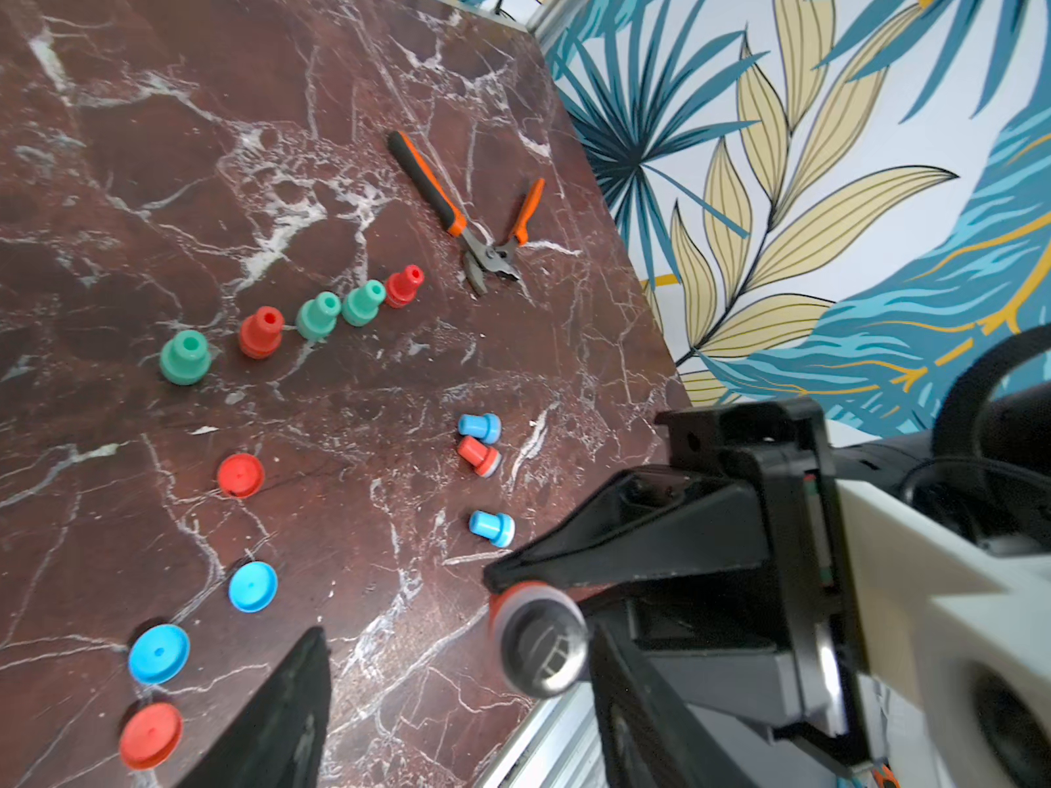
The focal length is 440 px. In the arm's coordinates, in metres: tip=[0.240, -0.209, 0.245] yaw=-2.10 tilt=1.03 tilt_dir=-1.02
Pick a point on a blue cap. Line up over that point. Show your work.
Blue cap: pixel (162, 649)
Going straight down, the gripper lands at: (226, 607)
Offset right in the picture ≈ -0.030 m
Offset up in the picture ≈ -0.019 m
Picture right, in the arm's axes = (cos(yaw), sin(yaw)) = (cos(-2.10), sin(-2.10)) = (-0.505, -0.863)
Picture up, in the arm's axes = (-sin(yaw), cos(yaw)) = (0.863, -0.505)
Move = offset right × picture right + offset up × picture up = -0.030 × (-0.505, -0.863) + (-0.019) × (0.863, -0.505) = (-0.001, 0.035) m
Goal = tip + move = (0.240, -0.209) + (-0.001, 0.035) = (0.239, -0.174) m
Length of the move = √((-0.001)² + 0.035²) = 0.035 m
Lined up to begin with (within 0.02 m)? 0.035 ≥ 0.02, so no
